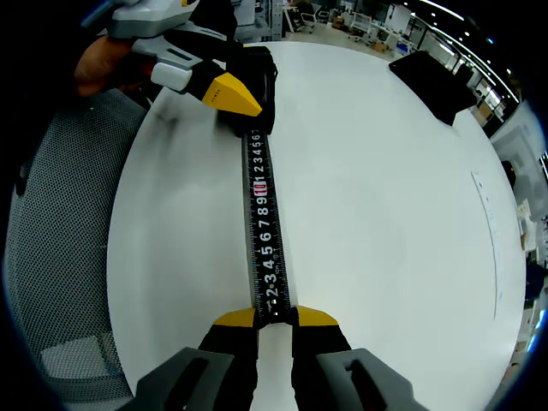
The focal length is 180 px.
### Distance of the spot at pixel (209, 131) from the lens?
185 mm.

### Distance of the spot at pixel (425, 265) from the lens?
132 mm.

### Distance of the spot at pixel (337, 247) from the lens?
143 mm.

### Distance of the spot at pixel (340, 124) from the lens?
187 mm.

### Distance of the spot at pixel (256, 224) from the lens?
128 mm.

### Distance of the spot at pixel (302, 312) from the lens?
93 mm.

